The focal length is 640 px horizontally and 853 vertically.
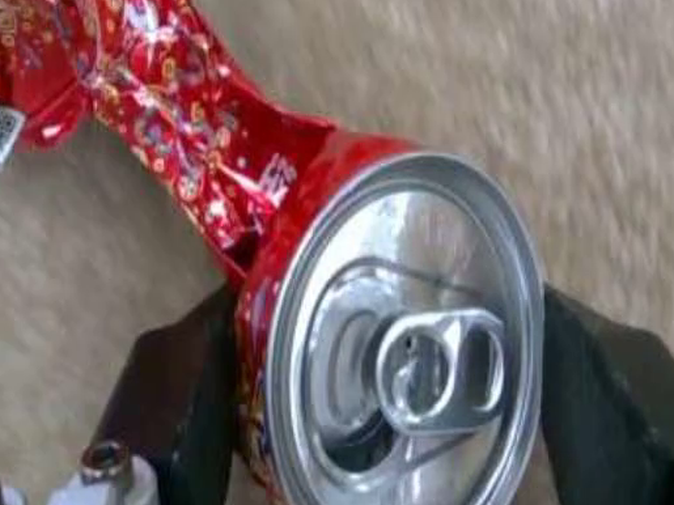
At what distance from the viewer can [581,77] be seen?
0.457 ft

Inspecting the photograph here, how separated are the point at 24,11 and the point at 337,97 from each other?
0.06 meters

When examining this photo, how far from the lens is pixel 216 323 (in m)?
0.11

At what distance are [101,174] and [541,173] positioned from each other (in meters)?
0.09

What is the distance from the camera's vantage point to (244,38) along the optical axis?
138mm

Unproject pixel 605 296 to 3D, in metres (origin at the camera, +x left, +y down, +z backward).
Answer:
(-0.053, 0.007, -0.127)

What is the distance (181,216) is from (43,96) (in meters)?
0.03

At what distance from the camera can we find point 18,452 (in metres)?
0.11

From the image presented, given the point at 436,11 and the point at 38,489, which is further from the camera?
the point at 436,11

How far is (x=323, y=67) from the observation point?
137mm

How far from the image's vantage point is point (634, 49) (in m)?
0.14

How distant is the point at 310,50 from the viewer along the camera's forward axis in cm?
13.8

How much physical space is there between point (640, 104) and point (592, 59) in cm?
1.2

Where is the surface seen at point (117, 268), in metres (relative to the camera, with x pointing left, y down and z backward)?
(0.043, 0.003, -0.124)

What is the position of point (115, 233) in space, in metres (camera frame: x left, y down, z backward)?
(0.044, -0.003, -0.126)

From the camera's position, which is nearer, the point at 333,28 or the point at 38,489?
the point at 38,489

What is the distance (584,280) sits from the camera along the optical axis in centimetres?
12.7

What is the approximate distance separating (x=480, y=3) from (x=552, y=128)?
2.6 centimetres

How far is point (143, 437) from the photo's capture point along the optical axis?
0.279 feet
